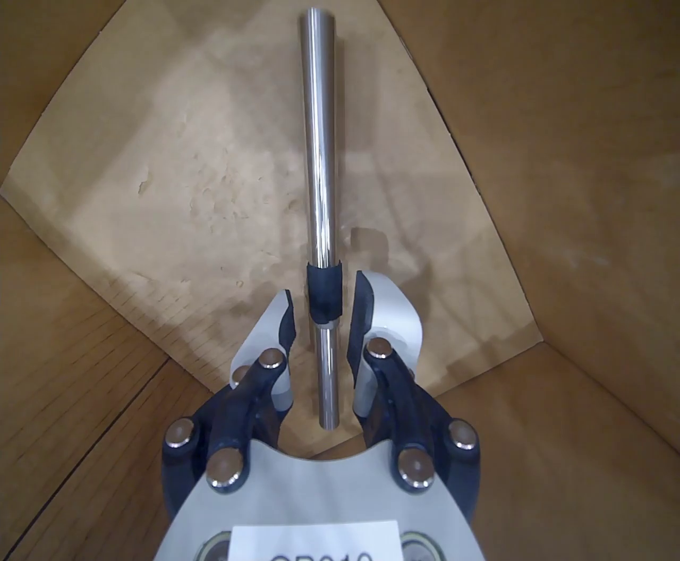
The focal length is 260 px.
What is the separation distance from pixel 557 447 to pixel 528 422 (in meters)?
0.018

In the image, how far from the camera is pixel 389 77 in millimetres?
116

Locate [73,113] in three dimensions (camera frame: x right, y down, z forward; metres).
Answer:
(-0.136, -0.088, 0.121)

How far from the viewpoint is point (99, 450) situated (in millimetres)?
121

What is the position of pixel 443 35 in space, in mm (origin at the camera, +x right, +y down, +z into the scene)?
(39, -87, 85)

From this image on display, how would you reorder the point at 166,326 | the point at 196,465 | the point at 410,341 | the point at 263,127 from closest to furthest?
the point at 196,465 → the point at 410,341 → the point at 263,127 → the point at 166,326

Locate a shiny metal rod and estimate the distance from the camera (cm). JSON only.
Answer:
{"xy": [319, 159], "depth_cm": 11.0}

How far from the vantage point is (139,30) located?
108 millimetres

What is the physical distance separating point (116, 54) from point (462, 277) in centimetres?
22.0

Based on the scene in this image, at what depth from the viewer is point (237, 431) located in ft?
0.215

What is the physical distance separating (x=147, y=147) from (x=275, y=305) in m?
0.110

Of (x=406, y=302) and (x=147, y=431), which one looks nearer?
(x=406, y=302)

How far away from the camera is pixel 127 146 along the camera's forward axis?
129mm

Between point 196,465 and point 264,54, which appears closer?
point 196,465

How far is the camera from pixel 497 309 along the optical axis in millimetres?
167

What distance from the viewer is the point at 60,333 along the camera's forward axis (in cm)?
13.3

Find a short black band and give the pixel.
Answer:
(324, 295)

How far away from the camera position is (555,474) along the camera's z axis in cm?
12.2

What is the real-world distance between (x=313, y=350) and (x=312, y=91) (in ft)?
0.488
